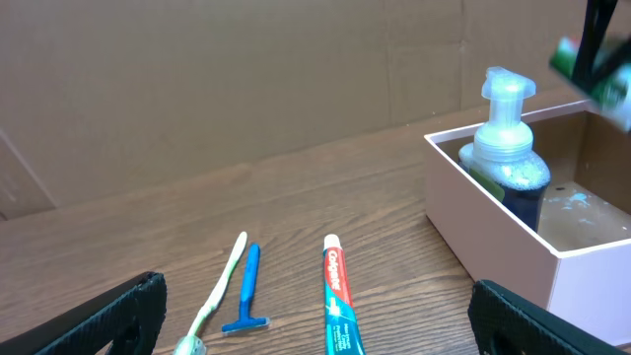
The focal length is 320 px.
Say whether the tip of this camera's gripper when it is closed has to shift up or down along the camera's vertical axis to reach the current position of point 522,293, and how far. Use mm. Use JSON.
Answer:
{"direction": "down", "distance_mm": 44}

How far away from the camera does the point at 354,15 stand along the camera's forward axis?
1.713 ft

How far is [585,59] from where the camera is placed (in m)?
0.22

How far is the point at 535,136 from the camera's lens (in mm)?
340

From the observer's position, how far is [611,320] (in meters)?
0.20

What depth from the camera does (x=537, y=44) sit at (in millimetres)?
599

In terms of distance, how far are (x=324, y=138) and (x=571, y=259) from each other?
0.48 metres

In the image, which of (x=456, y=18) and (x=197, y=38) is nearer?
(x=197, y=38)

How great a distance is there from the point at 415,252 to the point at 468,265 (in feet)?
0.18

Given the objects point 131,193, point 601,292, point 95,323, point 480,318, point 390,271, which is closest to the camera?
point 95,323

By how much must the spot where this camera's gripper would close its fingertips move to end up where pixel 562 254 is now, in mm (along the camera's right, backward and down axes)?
(136, -79, 8)

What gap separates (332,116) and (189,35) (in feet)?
0.90

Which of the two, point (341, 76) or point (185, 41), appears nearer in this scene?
point (185, 41)

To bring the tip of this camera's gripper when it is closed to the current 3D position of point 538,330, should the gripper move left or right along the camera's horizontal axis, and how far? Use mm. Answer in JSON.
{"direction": "right", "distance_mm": 47}

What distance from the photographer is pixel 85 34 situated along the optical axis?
1.553ft

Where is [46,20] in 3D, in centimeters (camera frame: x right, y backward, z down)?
(-39.0, -45.8, -22.9)

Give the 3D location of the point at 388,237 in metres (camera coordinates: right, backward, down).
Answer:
(0.081, -0.361, 0.066)

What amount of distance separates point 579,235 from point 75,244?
64.7 cm

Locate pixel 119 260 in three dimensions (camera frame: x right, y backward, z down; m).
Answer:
(-0.260, -0.420, 0.109)

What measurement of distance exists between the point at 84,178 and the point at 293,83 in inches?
16.50

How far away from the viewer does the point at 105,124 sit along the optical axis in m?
0.54

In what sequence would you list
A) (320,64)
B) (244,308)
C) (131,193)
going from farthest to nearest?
(131,193)
(320,64)
(244,308)

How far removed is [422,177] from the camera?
1.497 feet

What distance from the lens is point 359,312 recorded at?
284 millimetres

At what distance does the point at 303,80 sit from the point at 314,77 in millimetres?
20

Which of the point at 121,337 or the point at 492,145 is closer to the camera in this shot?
the point at 121,337

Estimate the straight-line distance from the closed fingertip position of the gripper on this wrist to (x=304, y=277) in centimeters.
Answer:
24.8
